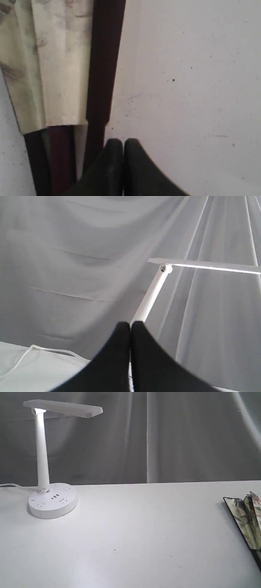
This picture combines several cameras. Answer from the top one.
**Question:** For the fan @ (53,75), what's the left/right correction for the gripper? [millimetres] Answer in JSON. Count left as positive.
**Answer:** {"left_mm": 36}

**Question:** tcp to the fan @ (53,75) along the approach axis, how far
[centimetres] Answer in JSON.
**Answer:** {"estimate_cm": 3.6}

